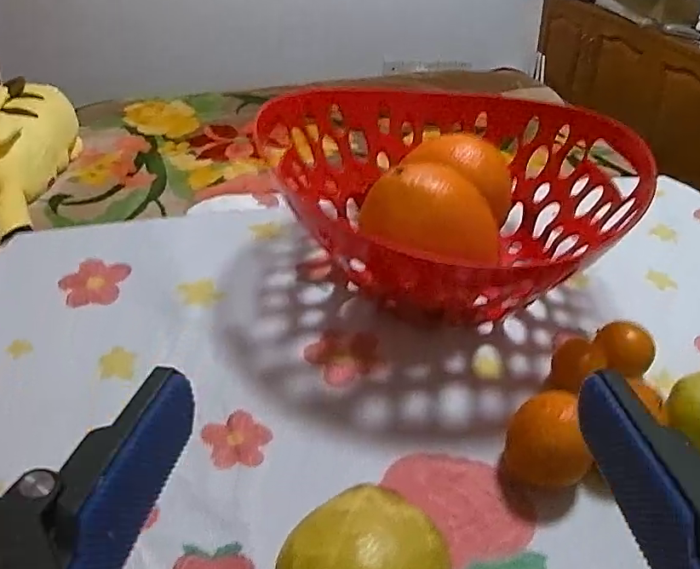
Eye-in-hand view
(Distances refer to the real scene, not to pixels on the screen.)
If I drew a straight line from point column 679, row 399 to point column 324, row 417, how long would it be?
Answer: roughly 18.1 cm
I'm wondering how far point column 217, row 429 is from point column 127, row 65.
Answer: roughly 205.0 cm
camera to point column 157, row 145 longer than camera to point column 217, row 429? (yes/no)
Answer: yes
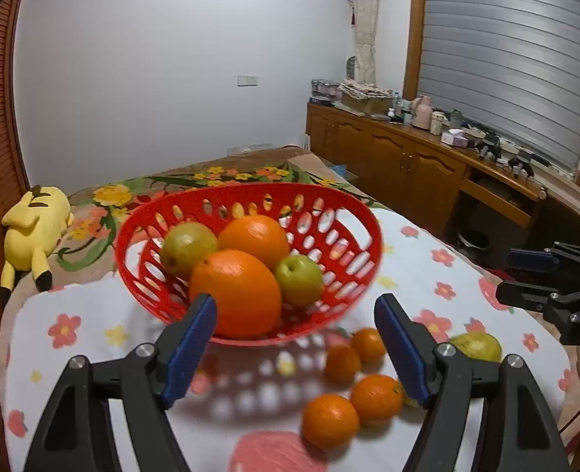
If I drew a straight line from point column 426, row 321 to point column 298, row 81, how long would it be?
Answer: roughly 225.7 cm
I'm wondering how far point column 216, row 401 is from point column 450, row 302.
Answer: roughly 30.2 cm
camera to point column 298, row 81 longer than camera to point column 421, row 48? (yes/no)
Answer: yes
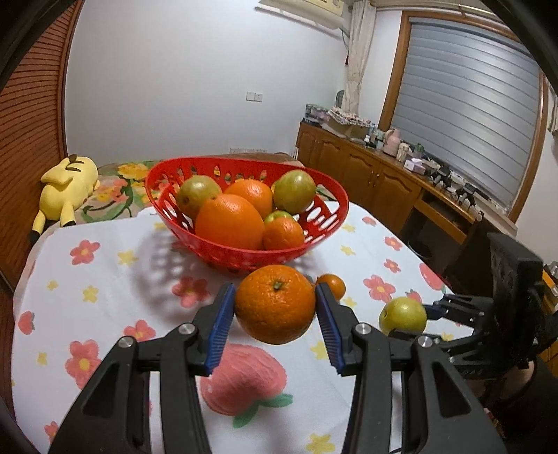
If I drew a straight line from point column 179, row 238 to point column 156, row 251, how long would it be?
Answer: roughly 10.3 cm
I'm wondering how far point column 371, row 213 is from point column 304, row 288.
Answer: roughly 163.8 cm
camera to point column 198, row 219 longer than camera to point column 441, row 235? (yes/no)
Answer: no
